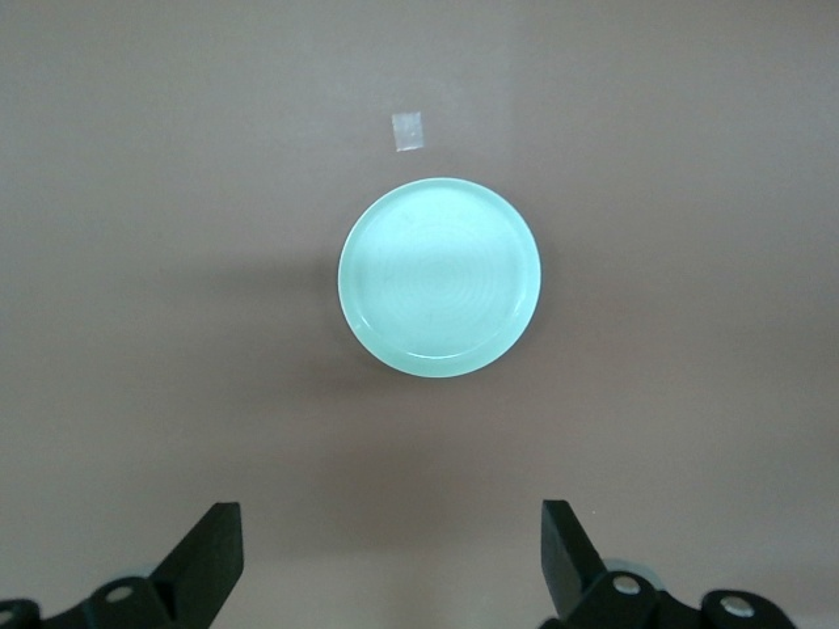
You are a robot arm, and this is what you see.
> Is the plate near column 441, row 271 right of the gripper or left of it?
Right.
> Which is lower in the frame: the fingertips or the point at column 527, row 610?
The point at column 527, row 610.
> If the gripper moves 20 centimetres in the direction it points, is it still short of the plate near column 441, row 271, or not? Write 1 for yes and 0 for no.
1
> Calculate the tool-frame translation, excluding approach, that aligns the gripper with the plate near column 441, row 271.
Right by 2.6 centimetres, then up by 8.0 centimetres.
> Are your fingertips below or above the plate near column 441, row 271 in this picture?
Below.
